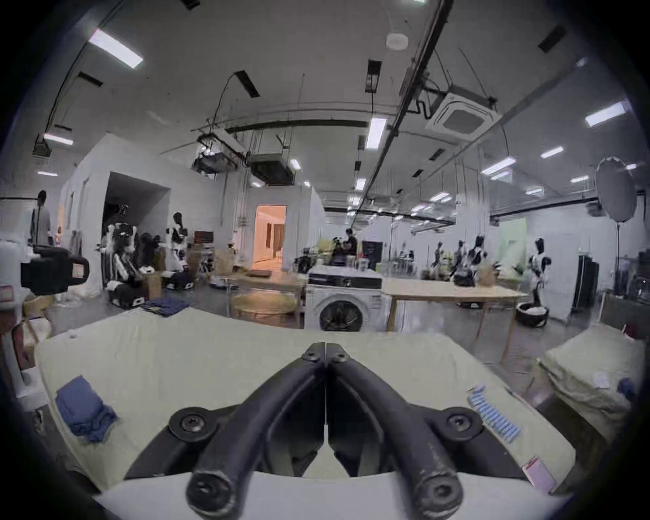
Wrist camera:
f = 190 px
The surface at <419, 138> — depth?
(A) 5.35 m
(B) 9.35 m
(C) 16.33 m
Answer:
A
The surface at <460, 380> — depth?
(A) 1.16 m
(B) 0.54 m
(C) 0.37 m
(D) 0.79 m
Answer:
B
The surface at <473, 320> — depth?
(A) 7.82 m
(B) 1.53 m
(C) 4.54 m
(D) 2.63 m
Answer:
D
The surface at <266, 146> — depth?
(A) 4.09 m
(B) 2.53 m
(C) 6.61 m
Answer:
C
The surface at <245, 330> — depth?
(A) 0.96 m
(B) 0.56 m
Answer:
A
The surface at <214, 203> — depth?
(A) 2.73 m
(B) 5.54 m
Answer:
B
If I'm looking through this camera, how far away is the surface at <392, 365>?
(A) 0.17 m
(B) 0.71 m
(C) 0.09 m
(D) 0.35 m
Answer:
B
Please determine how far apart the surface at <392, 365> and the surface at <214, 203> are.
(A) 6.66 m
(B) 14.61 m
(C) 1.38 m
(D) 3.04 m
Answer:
A
